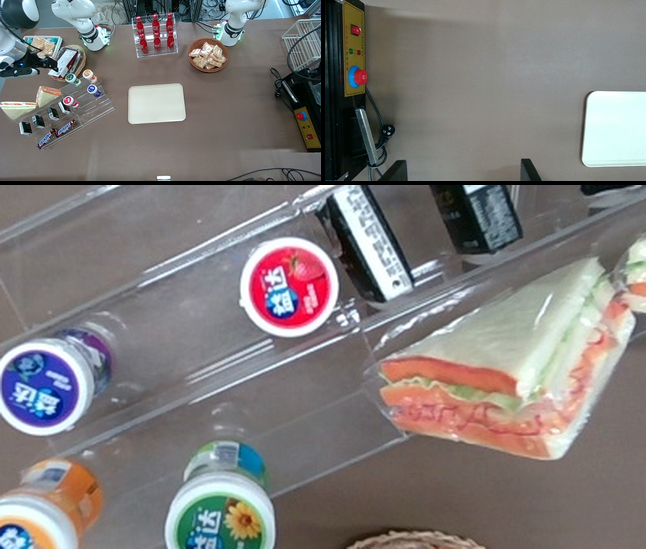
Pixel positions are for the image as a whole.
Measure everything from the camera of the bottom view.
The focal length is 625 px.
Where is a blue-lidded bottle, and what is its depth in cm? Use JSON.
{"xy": [44, 384], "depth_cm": 35.5}
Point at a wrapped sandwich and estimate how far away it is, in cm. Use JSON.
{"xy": [504, 371], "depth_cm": 27.4}
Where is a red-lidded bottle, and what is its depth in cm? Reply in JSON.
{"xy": [292, 288], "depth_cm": 34.8}
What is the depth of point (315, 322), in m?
0.352
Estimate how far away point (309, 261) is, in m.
0.345
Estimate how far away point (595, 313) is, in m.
0.319
